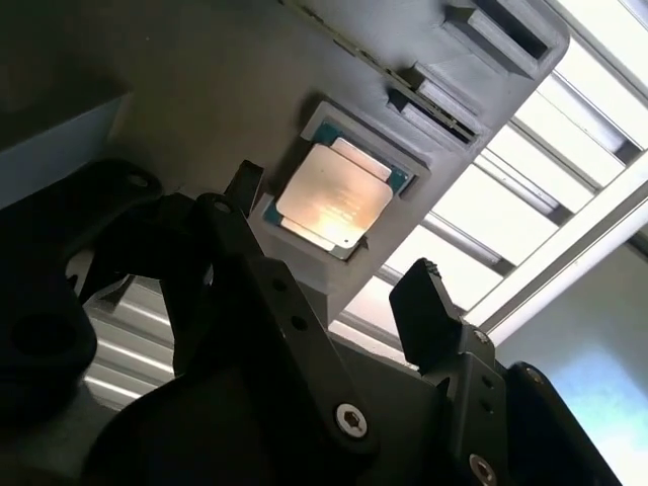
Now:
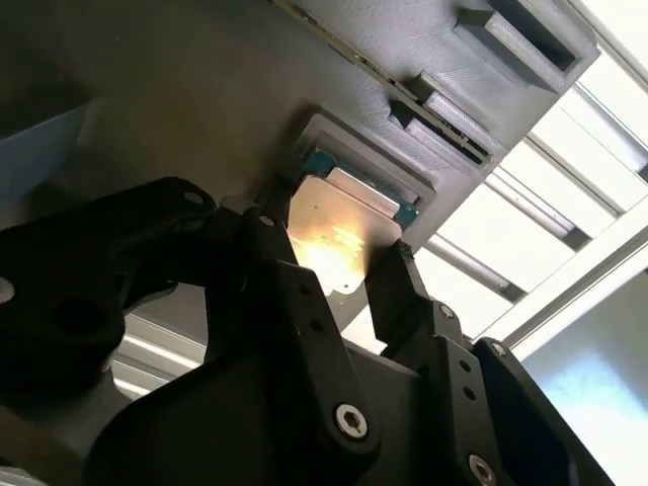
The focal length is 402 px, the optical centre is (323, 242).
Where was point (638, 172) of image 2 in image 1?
[614, 152]
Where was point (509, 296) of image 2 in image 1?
[500, 270]
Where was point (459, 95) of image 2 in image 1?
[448, 83]
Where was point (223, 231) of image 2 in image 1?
moved
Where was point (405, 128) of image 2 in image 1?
[401, 112]
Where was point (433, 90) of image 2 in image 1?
[425, 78]
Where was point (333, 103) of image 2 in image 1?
[337, 92]
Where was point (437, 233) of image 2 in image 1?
[432, 211]
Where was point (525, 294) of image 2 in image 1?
[515, 267]
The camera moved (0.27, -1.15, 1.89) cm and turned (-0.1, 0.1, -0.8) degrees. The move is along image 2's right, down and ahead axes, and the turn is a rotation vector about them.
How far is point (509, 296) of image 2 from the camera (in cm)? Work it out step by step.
In image 1: (500, 270)
Lens distortion: small
With the camera's turn undone = (500, 270) rotated by (0.1, -0.1, 0.8) degrees = (499, 272)
Disparity in y = 272 - 296 = -24 px
Pixels from centre = 272 - 242 = 30 px
Depth = (focal length · move down - pixels from centre · move ahead) / disparity = (402 · (-1.15) - 30 · 1.89) / (-24) = (-462.3 - 56.7) / (-24) = -519 / (-24) = 21.6 cm
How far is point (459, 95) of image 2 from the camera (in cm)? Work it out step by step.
In image 1: (448, 83)
Lens distortion: small
With the camera's turn undone = (448, 83) rotated by (0.1, -0.1, 0.8) degrees = (450, 84)
Disparity in y = 84 - 95 = -11 px
Pixels from centre = 84 - 242 = -158 px
Depth = (focal length · move down - pixels from centre · move ahead) / disparity = (402 · (-1.15) - (-158) · 1.89) / (-11) = (-462.3 - (-298.62)) / (-11) = -163.68 / (-11) = 14.9 cm
